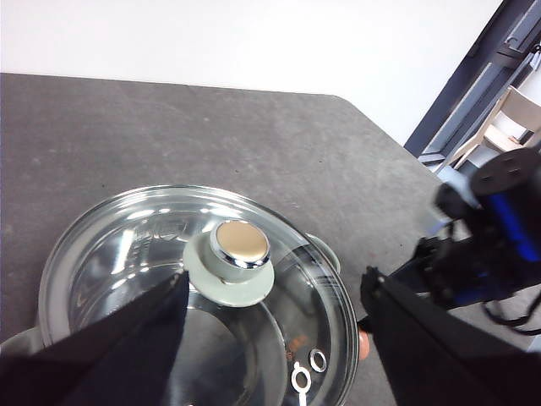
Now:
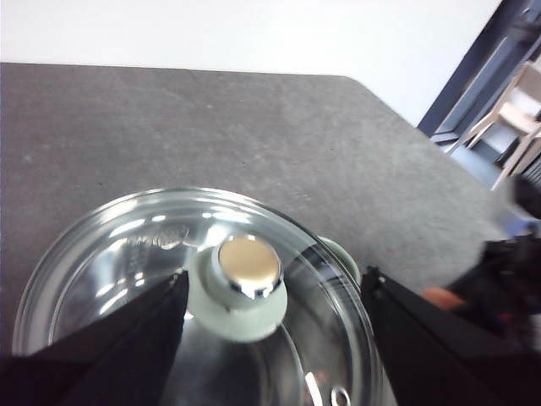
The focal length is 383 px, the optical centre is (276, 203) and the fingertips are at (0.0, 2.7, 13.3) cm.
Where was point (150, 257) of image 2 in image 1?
[152, 248]
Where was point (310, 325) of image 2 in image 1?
[294, 307]
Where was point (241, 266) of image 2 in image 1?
[235, 243]
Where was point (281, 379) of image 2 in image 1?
[265, 351]
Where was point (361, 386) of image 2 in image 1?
[338, 355]
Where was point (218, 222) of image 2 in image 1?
[214, 216]
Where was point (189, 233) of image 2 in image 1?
[188, 226]
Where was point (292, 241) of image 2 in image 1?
[281, 236]
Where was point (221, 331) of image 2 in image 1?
[217, 299]
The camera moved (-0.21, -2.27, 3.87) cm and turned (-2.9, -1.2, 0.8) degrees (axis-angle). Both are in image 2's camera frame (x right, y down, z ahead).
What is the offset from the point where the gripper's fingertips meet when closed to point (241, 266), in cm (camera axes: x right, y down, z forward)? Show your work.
Same point in image 1: (235, 243)
Lens distortion: small
Without the rotation = (235, 243) rotated by (2.9, 1.2, -0.8) degrees = (244, 224)
Disparity in y = 224 - 266 = -42 px
Pixels from centre = 224 - 203 = 21 px
Depth = (focal length × move down - pixels from centre × move ahead) / disparity = (383 × (-2.27) - 21 × 3.87) / (-42) = (-869.41 - 81.27) / (-42) = -950.68 / (-42) = 22.6 cm
Right of the camera = (x - centre x) × depth / focal length = (241 - 276) × 22.6 / 383 = -2.1 cm
Down from the camera = (y - centre y) × depth / focal length = (266 - 203) × 22.6 / 383 = 3.7 cm
Offset = (right, down, depth) - fingertips = (-2.1, 3.7, 22.6) - (0.0, 2.7, 13.3) = (-2.1, 1.0, 9.3) cm
Between the fingers? no
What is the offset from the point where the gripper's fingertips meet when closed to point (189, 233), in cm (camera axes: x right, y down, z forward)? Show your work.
Same point in image 1: (188, 226)
Lens distortion: small
Without the rotation = (188, 226) rotated by (2.9, 1.2, -0.8) degrees = (197, 208)
Disparity in y = 208 - 233 = -25 px
Pixels from centre = 208 - 203 = 5 px
Depth = (focal length × move down - pixels from centre × move ahead) / disparity = (383 × (-2.27) - 5 × 3.87) / (-25) = (-869.41 - 19.35) / (-25) = -888.76 / (-25) = 35.6 cm
Right of the camera = (x - centre x) × depth / focal length = (189 - 276) × 35.6 / 383 = -8.1 cm
Down from the camera = (y - centre y) × depth / focal length = (233 - 203) × 35.6 / 383 = 2.8 cm
Offset = (right, down, depth) - fingertips = (-8.1, 2.8, 35.6) - (0.0, 2.7, 13.3) = (-8.1, 0.1, 22.3) cm
Between the fingers? no
